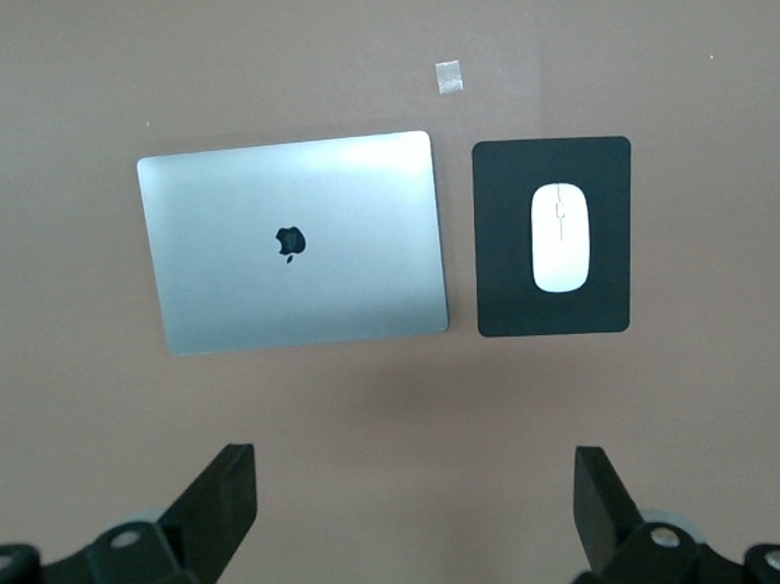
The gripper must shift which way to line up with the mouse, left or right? I'm going with right.
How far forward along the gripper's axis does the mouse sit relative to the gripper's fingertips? 40.7cm or so.
